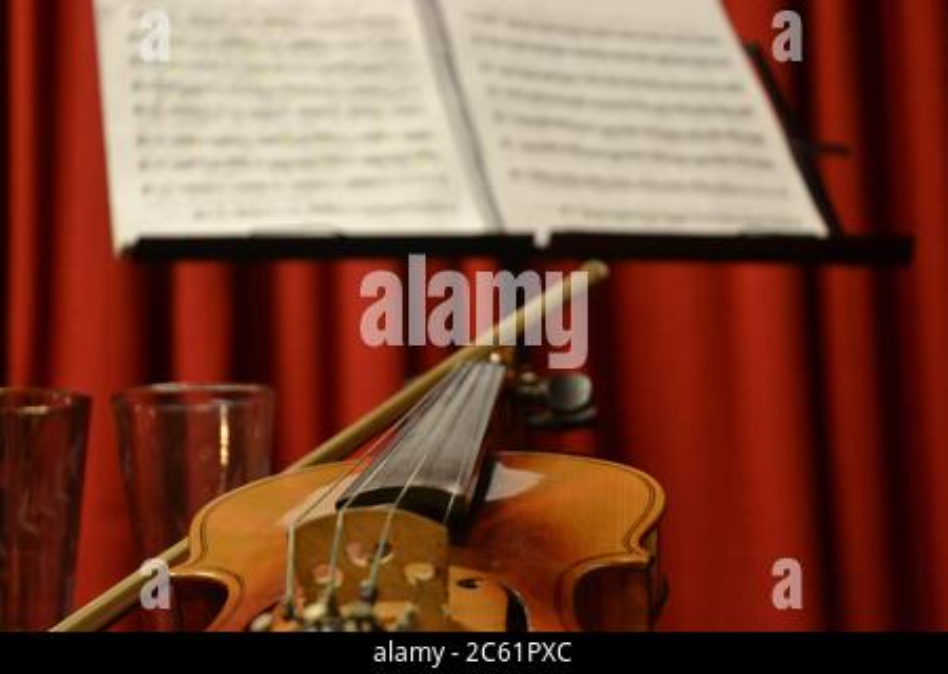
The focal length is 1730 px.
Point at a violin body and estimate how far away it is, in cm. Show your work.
Location: (489, 567)
Endpoints: (173, 571), (654, 542)
Span in the image = √((654 - 173)² + (571 - 542)²) = 482 px
Real span ≈ 15.9 cm
Distance = focal length · real span / span in the image = 1730 · 15.9 / 482 = 57.1 cm
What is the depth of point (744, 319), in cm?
91.6
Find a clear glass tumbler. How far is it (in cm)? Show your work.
Location: (188, 451)
Endpoints: (131, 514), (251, 384)
Span in the image = √((251 - 131)² + (514 - 384)²) = 177 px
Real span ≈ 7.6 cm
Distance = focal length · real span / span in the image = 1730 · 7.6 / 177 = 74.3 cm
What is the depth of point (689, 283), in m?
0.922
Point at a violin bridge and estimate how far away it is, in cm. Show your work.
Location: (354, 565)
Endpoints: (293, 565), (447, 578)
Span in the image = √((447 - 293)² + (578 - 565)²) = 155 px
Real span ≈ 4.5 cm
Distance = focal length · real span / span in the image = 1730 · 4.5 / 155 = 50.2 cm
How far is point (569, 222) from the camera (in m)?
0.586
